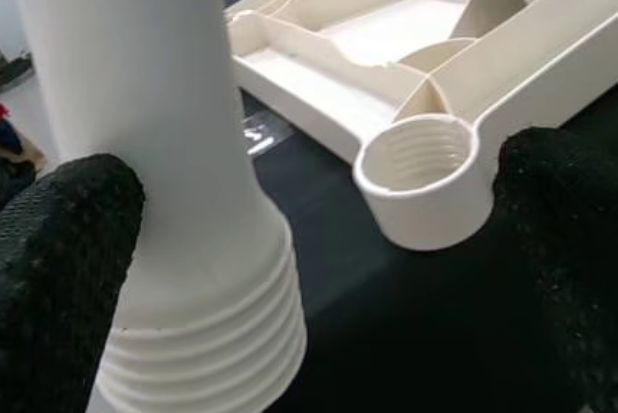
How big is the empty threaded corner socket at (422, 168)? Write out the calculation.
True size ≈ 5.5 cm
Edges: (400, 123), (459, 243)
Size in the image = sqrt((459 - 400)^2 + (243 - 123)^2) = 134 px
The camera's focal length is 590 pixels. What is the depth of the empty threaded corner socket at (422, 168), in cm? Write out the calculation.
Distance = focal length * true size / size in the image = 590 * 5.5 / 134 = 24.2 cm
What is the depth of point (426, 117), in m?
0.244
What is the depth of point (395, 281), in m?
0.236
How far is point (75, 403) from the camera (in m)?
0.072
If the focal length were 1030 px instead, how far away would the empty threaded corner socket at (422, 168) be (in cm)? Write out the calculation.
Distance = focal length * true size / size in the image = 1030 * 5.5 / 134 = 42.3 cm
